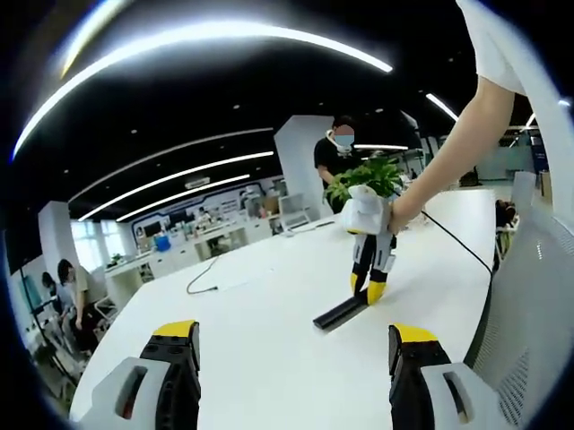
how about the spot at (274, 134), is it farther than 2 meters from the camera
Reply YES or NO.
YES.
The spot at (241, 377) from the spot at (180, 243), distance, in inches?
The distance is about 126.9 inches.
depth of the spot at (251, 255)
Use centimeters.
90.2 centimeters or so.
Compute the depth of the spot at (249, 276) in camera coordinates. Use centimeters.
63.4 centimeters from the camera.
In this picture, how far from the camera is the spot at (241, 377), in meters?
About 0.213 meters.
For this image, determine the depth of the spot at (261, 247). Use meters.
About 1.013 meters.
